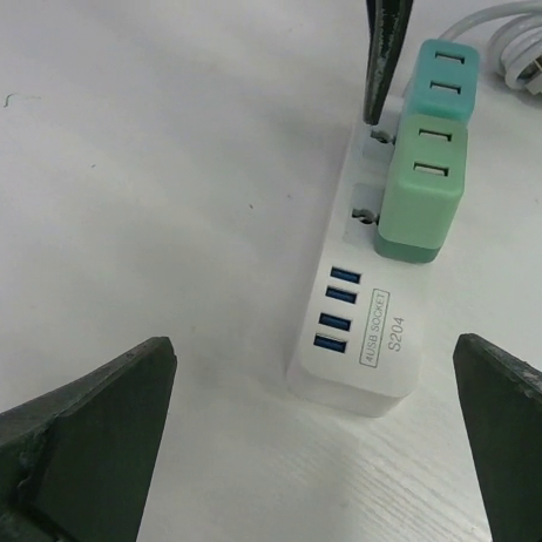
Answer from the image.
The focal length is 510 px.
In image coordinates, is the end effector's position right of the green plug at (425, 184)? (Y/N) N
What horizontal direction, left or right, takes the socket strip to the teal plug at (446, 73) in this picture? right
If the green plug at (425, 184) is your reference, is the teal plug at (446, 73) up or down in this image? up
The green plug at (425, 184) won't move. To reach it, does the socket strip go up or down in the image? up
